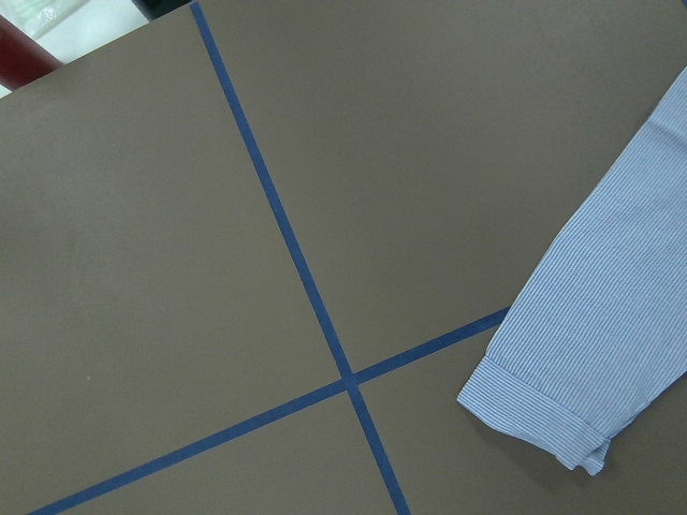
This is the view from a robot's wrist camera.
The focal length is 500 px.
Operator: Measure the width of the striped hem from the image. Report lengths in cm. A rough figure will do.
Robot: 4 cm
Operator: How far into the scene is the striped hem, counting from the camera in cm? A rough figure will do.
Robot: 39 cm
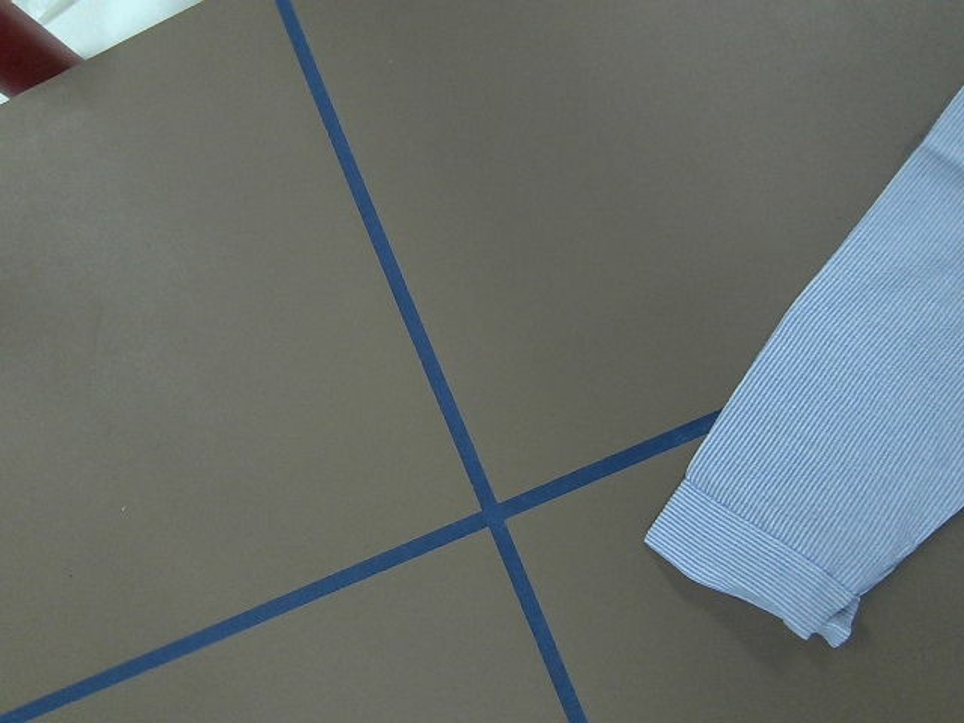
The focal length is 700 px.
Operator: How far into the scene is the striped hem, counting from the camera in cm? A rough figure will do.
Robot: 39 cm
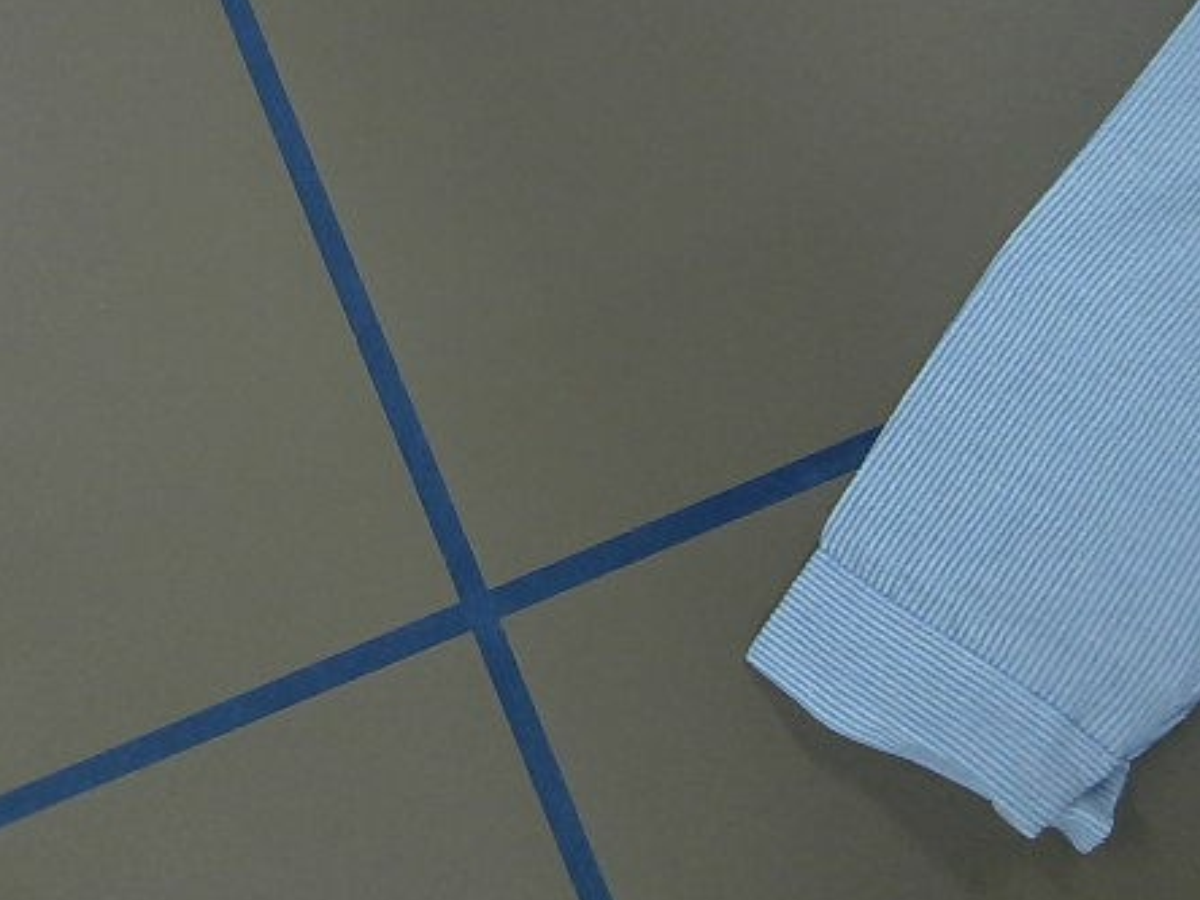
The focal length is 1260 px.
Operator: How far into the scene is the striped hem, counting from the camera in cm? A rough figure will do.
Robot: 40 cm
